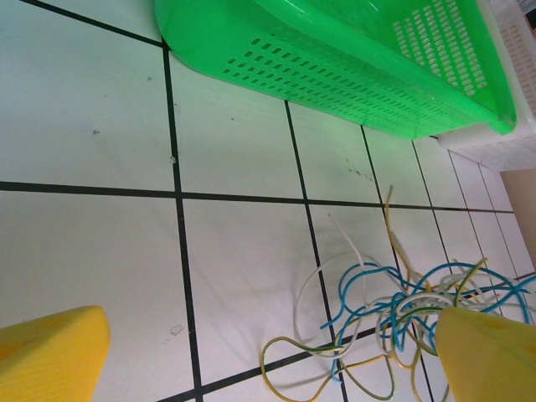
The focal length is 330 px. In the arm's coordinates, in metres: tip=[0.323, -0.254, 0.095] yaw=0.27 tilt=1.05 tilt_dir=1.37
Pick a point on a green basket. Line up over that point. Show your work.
Green basket: at (410, 69)
Going straight down, the gripper lands at: (156, 333)
Gap right in the image ≈ 0.086 m
Gap up in the image ≈ 0.137 m
Image right, in the arm's axes = (cos(yaw), sin(yaw)) = (cos(0.27), sin(0.27)) = (0.964, 0.267)
Image up, in the arm's axes = (-sin(yaw), cos(yaw)) = (-0.267, 0.964)
Move = gap right × image right + gap up × image up = 0.086 × (0.964, 0.267) + 0.137 × (-0.267, 0.964) = (0.046, 0.155) m
New position = tip + move = (0.323, -0.254) + (0.046, 0.155) = (0.369, -0.099) m
Length of the move = √(0.046² + 0.155²) = 0.162 m
Already lined up (within 0.02 m)? 0.162 ≥ 0.02, so no
